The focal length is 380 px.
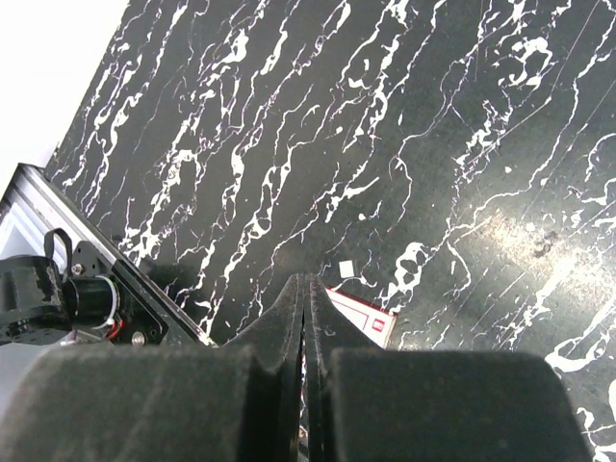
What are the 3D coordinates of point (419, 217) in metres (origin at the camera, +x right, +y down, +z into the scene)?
(0.096, -0.015, 0.327)

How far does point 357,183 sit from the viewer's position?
1.168ft

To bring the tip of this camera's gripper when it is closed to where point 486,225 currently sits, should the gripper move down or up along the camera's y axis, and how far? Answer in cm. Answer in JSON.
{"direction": "up", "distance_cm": 2.7}

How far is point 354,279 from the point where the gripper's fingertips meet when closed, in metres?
0.20

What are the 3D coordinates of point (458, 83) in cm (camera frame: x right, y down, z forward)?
(13.1, -13.2, 32.6)

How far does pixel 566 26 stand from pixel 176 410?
1.260 feet

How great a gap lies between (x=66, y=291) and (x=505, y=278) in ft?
1.45

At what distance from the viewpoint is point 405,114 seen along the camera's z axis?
1.125 feet

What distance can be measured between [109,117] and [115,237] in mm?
174

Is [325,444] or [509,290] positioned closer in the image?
[325,444]

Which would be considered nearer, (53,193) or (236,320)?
(236,320)

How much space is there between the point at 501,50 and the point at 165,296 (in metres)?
0.42

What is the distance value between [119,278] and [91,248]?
0.228ft

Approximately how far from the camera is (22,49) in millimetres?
518

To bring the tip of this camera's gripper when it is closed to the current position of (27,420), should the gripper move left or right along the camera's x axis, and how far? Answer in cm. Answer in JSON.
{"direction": "left", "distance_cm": 2.1}

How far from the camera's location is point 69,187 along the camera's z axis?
550 millimetres

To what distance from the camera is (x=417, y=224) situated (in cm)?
32.7

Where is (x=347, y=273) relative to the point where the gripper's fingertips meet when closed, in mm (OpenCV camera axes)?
(38, 16, 200)

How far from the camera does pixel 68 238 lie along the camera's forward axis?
1.601 ft

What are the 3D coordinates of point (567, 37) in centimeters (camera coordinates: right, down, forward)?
(20.4, -15.5, 29.3)

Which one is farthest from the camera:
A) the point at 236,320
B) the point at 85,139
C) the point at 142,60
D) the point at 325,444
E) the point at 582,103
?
the point at 85,139

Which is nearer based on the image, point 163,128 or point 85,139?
point 163,128

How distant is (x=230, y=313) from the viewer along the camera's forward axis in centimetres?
40.1

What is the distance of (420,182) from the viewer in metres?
0.33

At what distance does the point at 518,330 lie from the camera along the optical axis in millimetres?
285

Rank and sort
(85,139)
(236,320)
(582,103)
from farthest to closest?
(85,139), (236,320), (582,103)

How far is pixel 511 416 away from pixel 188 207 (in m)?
0.45
